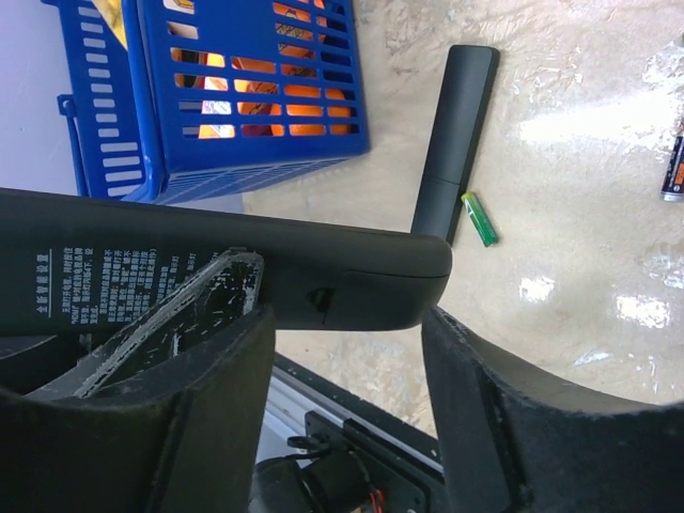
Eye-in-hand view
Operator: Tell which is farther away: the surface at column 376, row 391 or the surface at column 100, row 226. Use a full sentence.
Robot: Between the surface at column 376, row 391 and the surface at column 100, row 226, the greater distance from the camera belongs to the surface at column 376, row 391.
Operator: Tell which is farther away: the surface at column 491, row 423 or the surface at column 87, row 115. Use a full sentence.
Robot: Between the surface at column 491, row 423 and the surface at column 87, row 115, the greater distance from the camera belongs to the surface at column 87, row 115.
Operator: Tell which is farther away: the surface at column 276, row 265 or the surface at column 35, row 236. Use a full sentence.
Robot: Between the surface at column 276, row 265 and the surface at column 35, row 236, the greater distance from the camera belongs to the surface at column 276, row 265.
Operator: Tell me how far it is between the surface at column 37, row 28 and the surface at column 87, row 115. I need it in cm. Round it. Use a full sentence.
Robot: The estimated distance from the surface at column 87, row 115 to the surface at column 37, row 28 is 11 cm.
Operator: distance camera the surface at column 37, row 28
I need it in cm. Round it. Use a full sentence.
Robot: Relative to the camera, the surface at column 37, row 28 sits at a depth of 46 cm.
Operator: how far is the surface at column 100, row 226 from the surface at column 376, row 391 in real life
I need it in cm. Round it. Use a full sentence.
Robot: The distance of the surface at column 376, row 391 from the surface at column 100, row 226 is about 37 cm.
